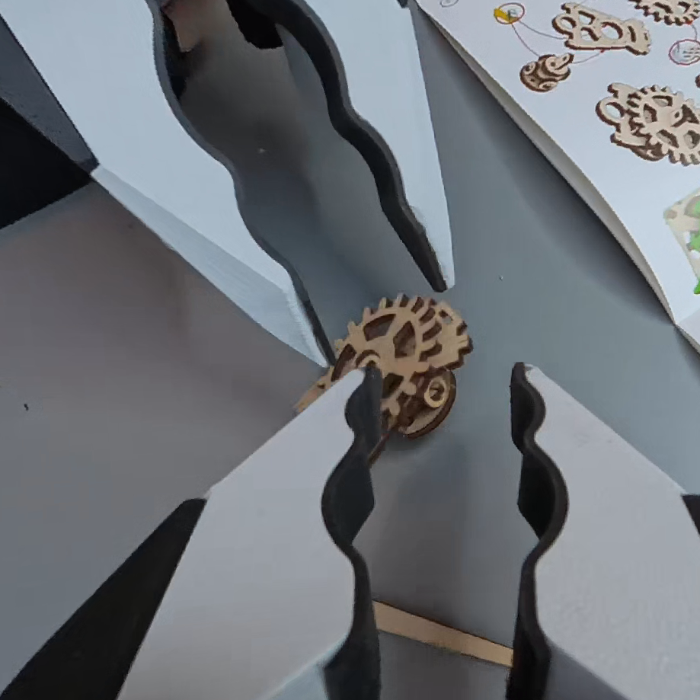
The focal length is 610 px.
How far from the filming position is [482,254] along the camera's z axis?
0.637ft

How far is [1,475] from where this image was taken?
0.710 ft

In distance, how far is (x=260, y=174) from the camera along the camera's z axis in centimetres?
22.9

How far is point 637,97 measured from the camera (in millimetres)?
180

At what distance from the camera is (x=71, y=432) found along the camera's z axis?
215mm

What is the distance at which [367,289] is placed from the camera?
201mm

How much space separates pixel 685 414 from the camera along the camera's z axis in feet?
0.52
